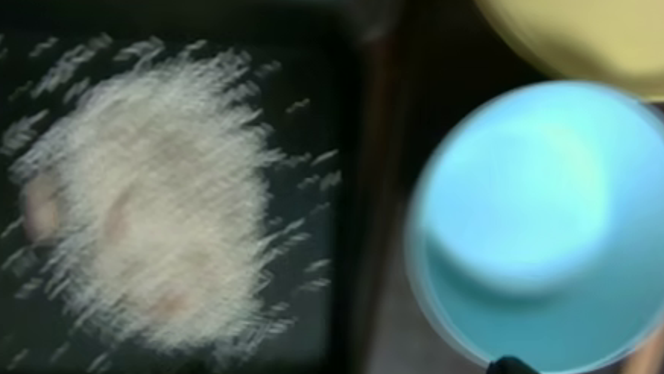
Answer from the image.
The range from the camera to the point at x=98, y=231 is 22.6 cm.
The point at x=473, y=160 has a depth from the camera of 23.4 cm.
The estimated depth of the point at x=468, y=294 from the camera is 23.4 cm.
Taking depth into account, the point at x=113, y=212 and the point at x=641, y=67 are 25.8 cm apart.
